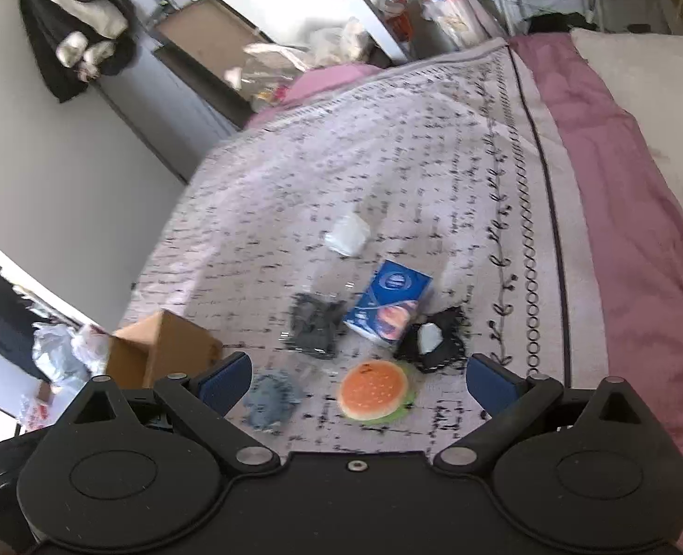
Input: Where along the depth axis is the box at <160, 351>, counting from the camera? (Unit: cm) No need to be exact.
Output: Its depth is about 33cm.
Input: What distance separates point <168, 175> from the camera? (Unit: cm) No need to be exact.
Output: Close to 169cm.
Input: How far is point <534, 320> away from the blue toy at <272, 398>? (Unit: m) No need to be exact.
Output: Straight line: 0.24m.
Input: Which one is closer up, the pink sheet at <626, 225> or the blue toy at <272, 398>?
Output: Should be the pink sheet.
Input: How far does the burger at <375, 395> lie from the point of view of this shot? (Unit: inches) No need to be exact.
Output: 10in, roughly.
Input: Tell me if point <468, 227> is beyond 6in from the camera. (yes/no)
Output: Yes.
